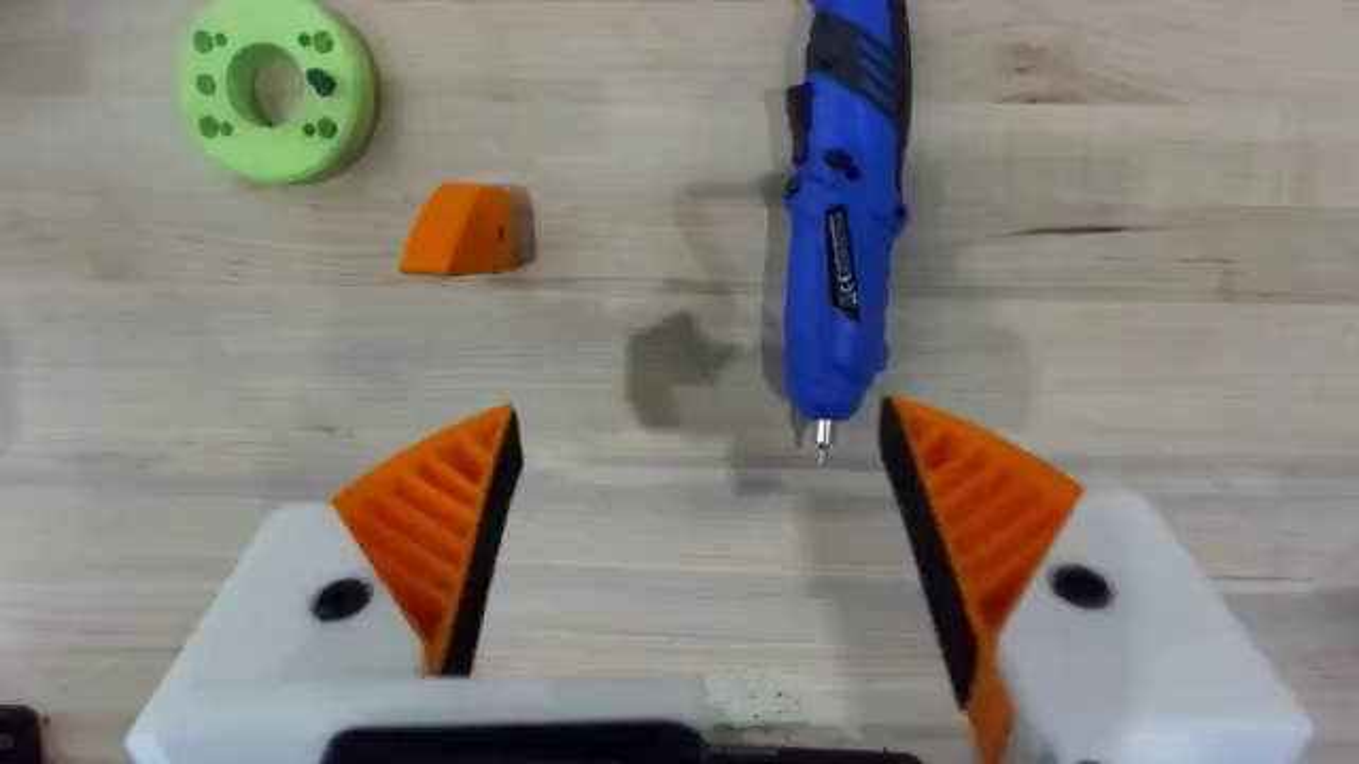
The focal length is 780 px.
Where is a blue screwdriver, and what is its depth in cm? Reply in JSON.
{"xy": [852, 94], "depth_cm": 33.0}
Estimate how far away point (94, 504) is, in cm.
42.2
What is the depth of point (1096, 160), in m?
0.364
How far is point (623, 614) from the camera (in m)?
0.416
